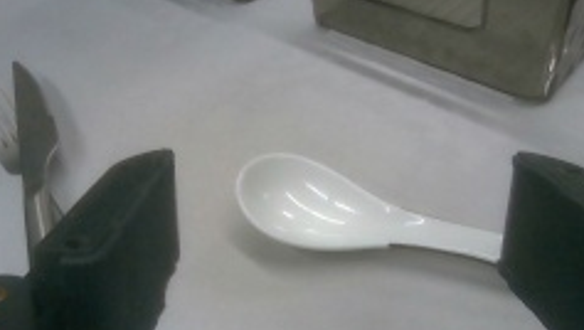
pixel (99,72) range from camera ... 33.8cm
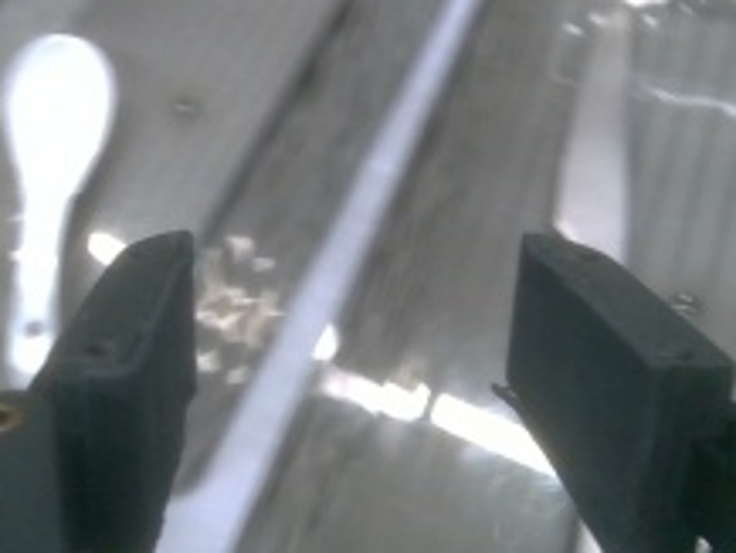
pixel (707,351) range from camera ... 7.7cm
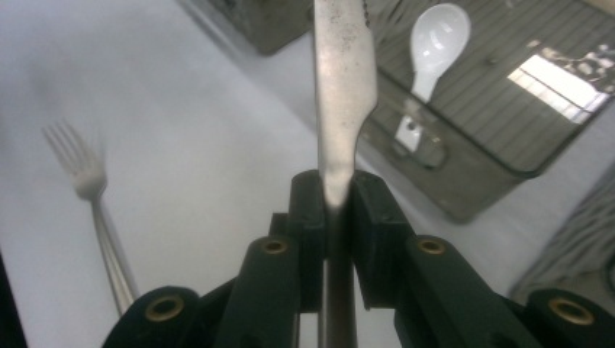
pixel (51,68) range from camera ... 29.3cm
